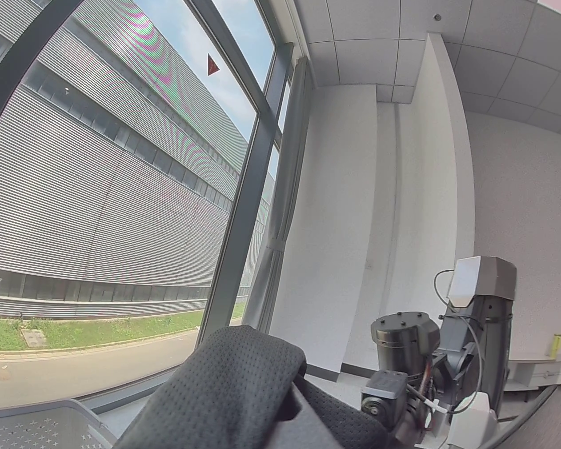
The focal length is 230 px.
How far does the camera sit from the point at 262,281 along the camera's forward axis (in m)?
1.578

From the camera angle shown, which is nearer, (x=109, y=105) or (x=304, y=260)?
(x=109, y=105)

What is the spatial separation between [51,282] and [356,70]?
2.809 metres

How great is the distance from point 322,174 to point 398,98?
136.5 cm

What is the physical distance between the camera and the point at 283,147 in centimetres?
187.8

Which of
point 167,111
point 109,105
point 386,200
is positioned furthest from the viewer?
point 386,200

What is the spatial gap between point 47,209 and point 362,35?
2.530m

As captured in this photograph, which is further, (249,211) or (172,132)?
(249,211)

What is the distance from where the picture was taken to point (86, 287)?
1.996ft

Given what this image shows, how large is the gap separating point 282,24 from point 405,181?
1.823 metres

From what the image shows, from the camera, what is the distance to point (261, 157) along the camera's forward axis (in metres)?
1.577

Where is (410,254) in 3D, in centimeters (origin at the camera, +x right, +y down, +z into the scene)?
(111.2, 25.4, 190.2)

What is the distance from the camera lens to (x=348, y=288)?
1.745 m

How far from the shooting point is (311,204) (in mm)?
1992

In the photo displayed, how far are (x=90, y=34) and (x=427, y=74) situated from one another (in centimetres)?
247.1

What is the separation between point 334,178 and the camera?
202.5 centimetres

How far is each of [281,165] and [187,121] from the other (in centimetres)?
99.9

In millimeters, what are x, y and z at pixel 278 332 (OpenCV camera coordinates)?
(6, 839, 1732)

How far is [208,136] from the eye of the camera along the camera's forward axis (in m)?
1.101

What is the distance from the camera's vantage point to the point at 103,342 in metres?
0.674

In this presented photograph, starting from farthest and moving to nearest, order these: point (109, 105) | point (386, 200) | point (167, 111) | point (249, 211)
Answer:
point (386, 200)
point (249, 211)
point (167, 111)
point (109, 105)

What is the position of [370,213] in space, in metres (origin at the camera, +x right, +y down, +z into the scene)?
(0.740, -0.083, 1.883)

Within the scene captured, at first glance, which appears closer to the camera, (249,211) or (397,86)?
(249,211)
